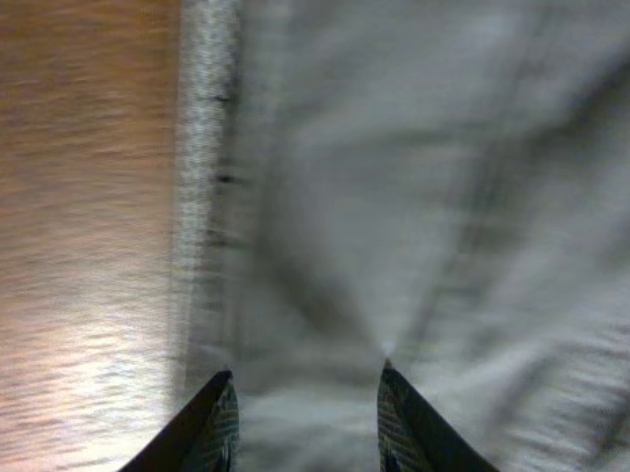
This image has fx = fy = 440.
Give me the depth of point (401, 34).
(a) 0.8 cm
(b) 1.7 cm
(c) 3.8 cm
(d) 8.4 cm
(d) 8.4 cm

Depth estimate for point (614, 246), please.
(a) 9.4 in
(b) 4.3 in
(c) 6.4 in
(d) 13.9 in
(b) 4.3 in

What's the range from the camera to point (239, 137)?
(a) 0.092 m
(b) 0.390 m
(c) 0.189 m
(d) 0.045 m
(a) 0.092 m

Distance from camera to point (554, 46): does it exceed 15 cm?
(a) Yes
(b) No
(b) No

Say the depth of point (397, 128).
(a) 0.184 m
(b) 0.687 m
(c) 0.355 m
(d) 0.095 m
(d) 0.095 m

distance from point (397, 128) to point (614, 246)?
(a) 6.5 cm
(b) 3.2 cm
(a) 6.5 cm

